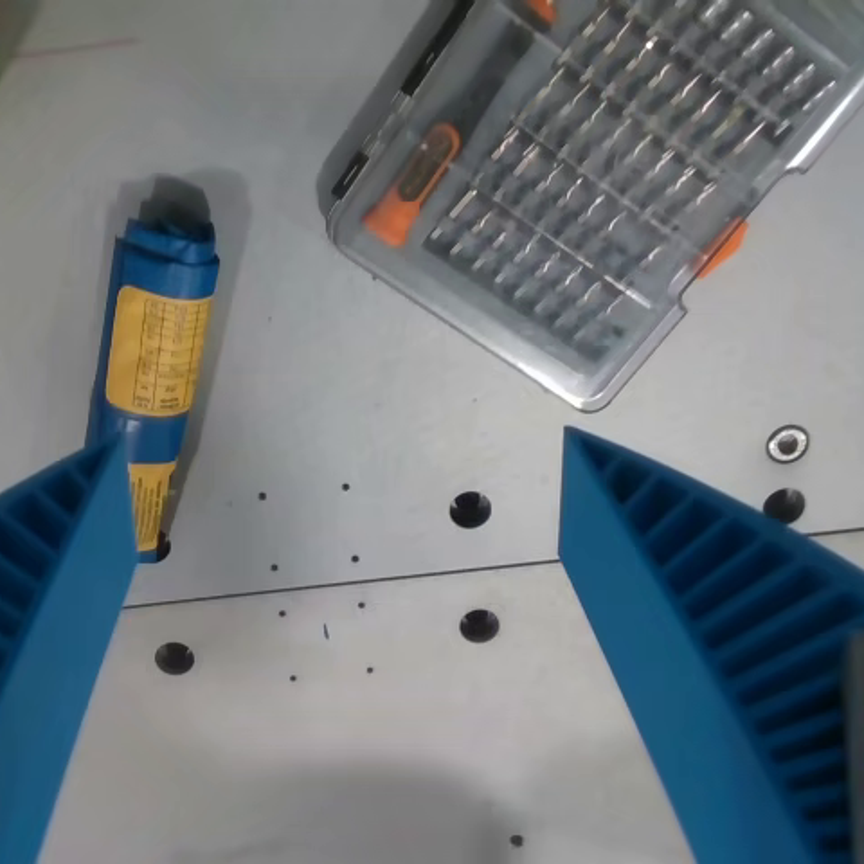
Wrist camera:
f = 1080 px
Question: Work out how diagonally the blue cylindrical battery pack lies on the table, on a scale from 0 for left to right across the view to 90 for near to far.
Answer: about 74 degrees

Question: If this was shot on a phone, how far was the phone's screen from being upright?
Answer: about 64 degrees

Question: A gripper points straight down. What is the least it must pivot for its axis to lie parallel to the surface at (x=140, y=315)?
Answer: about 68 degrees

